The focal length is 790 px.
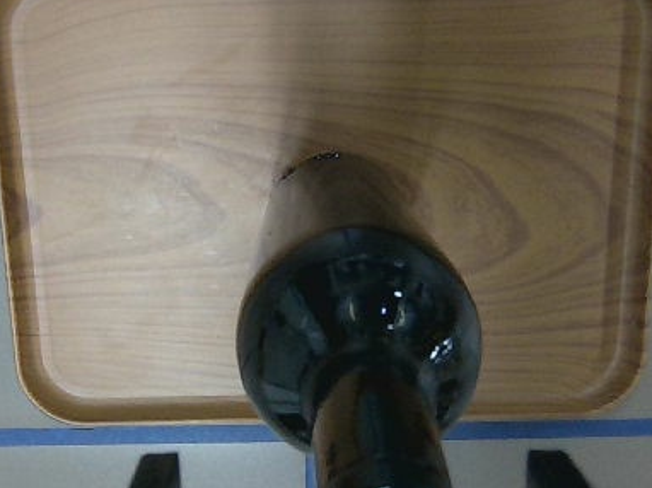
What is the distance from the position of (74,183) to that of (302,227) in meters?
0.172

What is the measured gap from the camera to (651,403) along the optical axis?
16.49 inches

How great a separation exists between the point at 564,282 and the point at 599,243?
2.6 centimetres

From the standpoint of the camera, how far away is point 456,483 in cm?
42.8

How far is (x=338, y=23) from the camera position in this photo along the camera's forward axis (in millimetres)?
356

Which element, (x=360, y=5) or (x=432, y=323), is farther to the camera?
(x=360, y=5)

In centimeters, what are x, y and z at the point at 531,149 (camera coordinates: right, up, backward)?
(9.7, 4.5, -37.6)

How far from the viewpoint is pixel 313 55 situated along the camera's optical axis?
1.180 ft

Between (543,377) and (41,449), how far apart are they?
26.1 cm

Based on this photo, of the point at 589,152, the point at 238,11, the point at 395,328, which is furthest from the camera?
the point at 589,152

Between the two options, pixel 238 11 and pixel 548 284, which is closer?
pixel 238 11

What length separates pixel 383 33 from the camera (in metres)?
0.358

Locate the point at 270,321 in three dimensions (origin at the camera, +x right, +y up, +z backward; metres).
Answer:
(-0.015, -0.021, -0.218)

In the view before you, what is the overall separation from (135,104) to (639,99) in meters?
0.235

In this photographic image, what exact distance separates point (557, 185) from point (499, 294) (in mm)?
60

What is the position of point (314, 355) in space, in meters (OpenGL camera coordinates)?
(-0.003, -0.029, -0.206)

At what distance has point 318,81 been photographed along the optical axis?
0.363 meters

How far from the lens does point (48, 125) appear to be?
1.190ft

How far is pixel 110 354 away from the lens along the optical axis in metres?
0.397

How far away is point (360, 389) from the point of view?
0.184 meters

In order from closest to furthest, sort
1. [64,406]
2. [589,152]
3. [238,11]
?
[238,11], [589,152], [64,406]

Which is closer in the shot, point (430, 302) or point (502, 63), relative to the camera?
point (430, 302)

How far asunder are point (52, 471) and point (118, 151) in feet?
0.580
